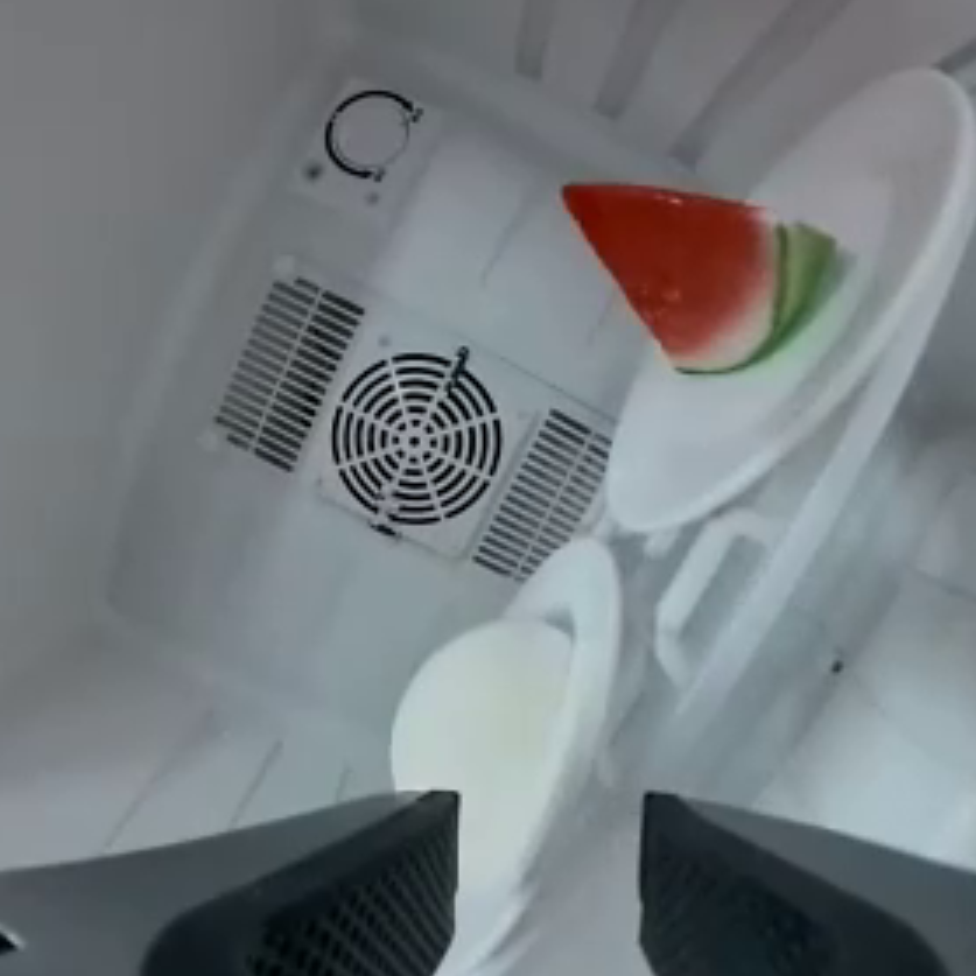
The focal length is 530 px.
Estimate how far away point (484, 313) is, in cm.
23.8
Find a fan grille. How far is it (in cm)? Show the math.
Pixel: (414, 421)
Edges: (329, 445), (501, 435)
Apparent span = sqrt((501 - 329)^2 + (445 - 435)^2) = 172 px
Actual span: about 8.3 cm
Distance from the camera = focal length * actual span / apparent span = 530 * 8.3 / 172 = 25.6 cm
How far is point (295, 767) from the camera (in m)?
0.251
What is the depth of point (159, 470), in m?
0.238
